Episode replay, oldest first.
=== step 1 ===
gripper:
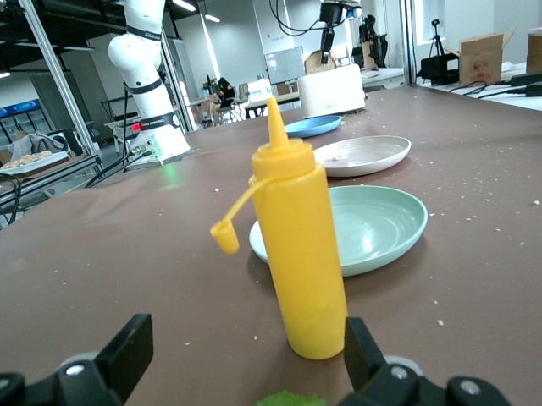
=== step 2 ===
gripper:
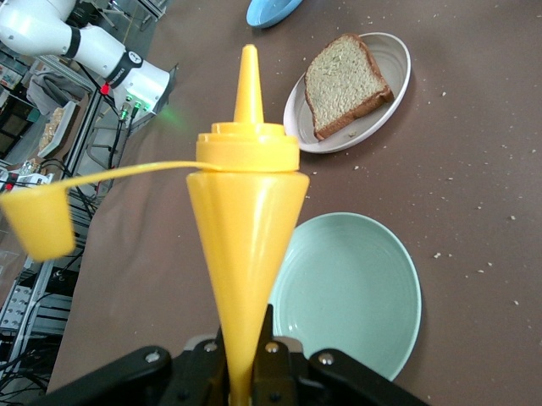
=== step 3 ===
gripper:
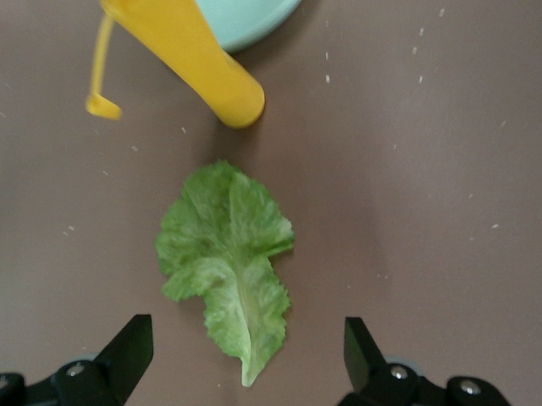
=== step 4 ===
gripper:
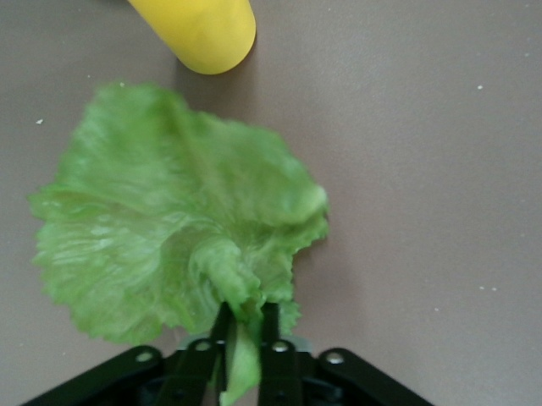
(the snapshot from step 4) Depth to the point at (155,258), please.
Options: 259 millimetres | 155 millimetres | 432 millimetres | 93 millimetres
155 millimetres
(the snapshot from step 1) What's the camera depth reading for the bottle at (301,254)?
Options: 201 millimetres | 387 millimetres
201 millimetres
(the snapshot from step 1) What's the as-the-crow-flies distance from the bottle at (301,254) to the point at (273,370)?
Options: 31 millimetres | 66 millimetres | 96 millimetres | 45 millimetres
96 millimetres
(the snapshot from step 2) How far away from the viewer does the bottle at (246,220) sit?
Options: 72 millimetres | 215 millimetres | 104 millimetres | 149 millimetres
104 millimetres
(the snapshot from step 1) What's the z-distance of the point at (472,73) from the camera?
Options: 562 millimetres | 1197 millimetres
1197 millimetres
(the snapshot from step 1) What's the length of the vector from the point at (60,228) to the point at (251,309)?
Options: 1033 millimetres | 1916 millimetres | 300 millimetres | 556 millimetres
556 millimetres
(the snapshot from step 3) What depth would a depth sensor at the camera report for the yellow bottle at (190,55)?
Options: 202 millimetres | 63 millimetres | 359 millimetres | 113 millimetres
202 millimetres
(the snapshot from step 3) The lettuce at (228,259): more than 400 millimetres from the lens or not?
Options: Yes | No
No
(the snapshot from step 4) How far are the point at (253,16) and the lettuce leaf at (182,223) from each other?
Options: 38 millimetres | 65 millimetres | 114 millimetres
114 millimetres
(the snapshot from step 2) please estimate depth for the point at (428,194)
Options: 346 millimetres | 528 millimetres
346 millimetres
